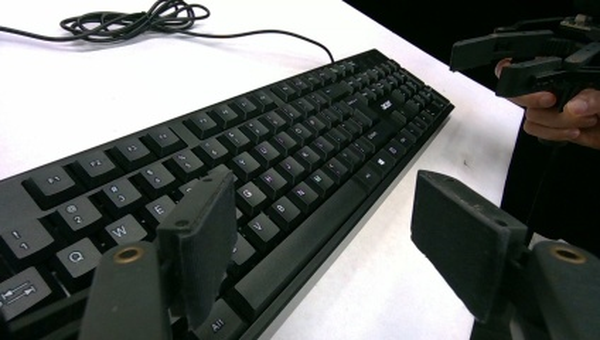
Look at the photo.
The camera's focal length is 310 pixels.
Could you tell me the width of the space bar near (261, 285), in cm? 1.7
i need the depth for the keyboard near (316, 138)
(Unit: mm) 235
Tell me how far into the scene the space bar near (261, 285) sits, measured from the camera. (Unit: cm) 14.4
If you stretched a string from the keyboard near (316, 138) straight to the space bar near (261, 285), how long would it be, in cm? 12.4
